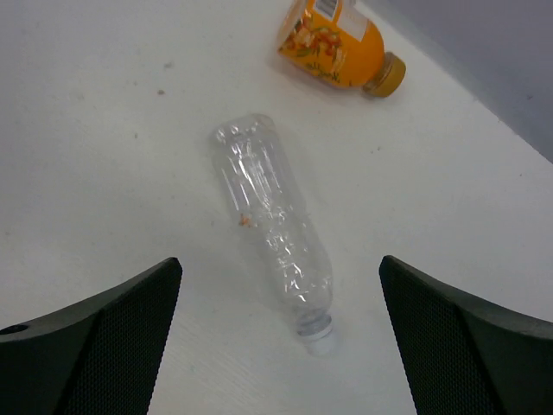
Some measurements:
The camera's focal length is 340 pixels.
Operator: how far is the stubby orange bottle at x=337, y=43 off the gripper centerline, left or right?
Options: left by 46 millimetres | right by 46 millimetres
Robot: right by 46 millimetres
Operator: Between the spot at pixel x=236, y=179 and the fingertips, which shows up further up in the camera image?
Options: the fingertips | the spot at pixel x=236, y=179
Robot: the spot at pixel x=236, y=179
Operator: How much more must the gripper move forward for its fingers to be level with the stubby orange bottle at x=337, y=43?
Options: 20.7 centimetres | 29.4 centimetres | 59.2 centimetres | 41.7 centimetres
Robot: 20.7 centimetres
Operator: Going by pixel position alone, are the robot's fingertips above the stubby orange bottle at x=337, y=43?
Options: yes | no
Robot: no
